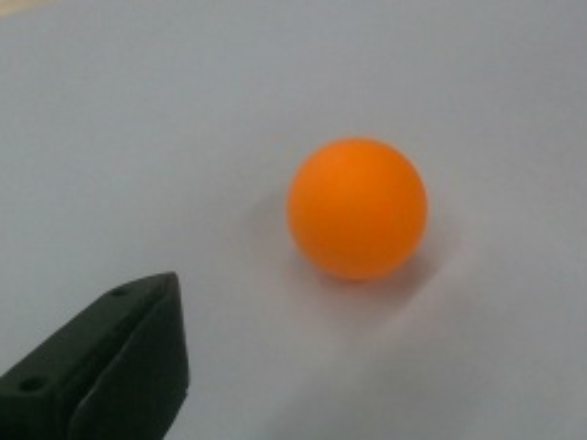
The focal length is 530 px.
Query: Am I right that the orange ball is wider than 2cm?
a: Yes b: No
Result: a: Yes
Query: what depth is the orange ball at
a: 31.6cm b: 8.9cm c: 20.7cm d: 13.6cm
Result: d: 13.6cm
